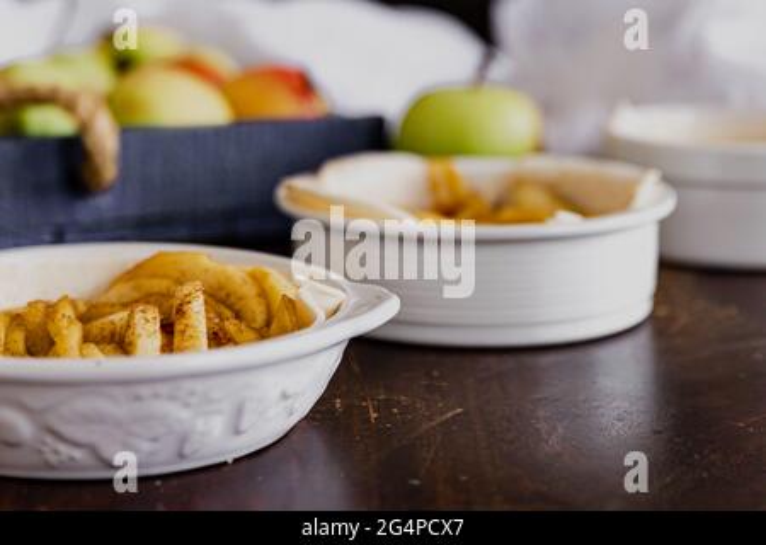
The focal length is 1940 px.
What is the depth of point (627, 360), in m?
0.922
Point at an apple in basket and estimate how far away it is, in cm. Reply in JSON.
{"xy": [274, 94], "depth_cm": 116.0}
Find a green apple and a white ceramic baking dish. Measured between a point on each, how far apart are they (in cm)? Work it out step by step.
Green apple: pixel (472, 123), depth ≈ 113.3 cm
White ceramic baking dish: pixel (518, 256), depth ≈ 92.7 cm
Offset in the image plane ≈ 8.0 cm
Depth offset = 113.3 - 92.7 = 20.6 cm
Straight-line distance = √(offset in the image plane² + depth offset²) = √(8.0² + 20.6²) = 22.1 cm
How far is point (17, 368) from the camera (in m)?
0.751
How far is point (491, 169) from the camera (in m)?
1.055
